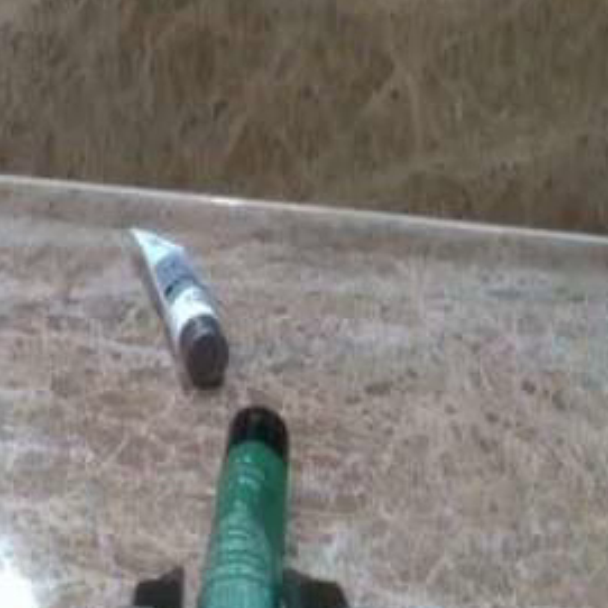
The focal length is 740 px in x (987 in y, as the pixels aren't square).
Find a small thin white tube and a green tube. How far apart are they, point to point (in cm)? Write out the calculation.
Small thin white tube: at (180, 301), depth ≈ 34.5 cm
Green tube: at (238, 548), depth ≈ 22.3 cm
Offset across the image ≈ 6.9 cm
Depth offset = 34.5 − 22.3 = 12.2 cm
Distance = √(offset across the image² + depth offset²) = √(6.9² + 12.2²) = 14.0 cm
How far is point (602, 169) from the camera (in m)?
0.461
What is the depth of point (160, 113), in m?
0.463
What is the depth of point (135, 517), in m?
0.272
